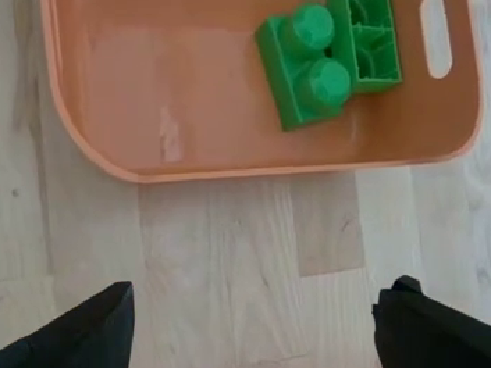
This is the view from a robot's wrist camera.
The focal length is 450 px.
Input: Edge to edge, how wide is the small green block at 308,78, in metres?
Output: The small green block at 308,78 has a width of 0.036 m.
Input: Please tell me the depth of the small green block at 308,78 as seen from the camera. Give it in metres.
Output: The scene depth at the small green block at 308,78 is 0.241 m.
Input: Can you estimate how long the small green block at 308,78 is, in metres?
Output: From one end to the other, the small green block at 308,78 is roughly 0.057 m.
